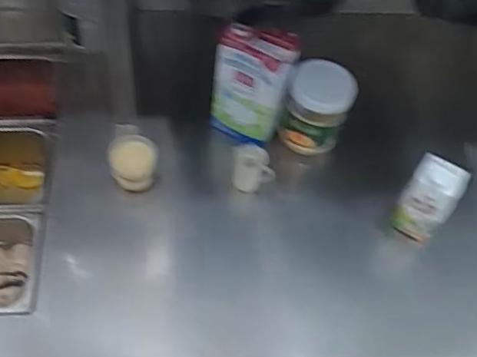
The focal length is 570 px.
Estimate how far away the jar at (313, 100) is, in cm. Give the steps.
Opposite edges: (335, 62), (296, 152)
Actual span: about 14.9 cm
Span in pixels = sqrt((335 - 296)^2 + (152 - 62)^2) = 98 px
Depth = focal length * actual span / span in pixels = 570 * 14.9 / 98 = 86.7 cm
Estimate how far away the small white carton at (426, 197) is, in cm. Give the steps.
Opposite edges: (451, 161), (406, 236)
Actual span: about 12.2 cm
Span in pixels = sqrt((451 - 406)^2 + (236 - 161)^2) = 87 px
Depth = focal length * actual span / span in pixels = 570 * 12.2 / 87 = 79.9 cm
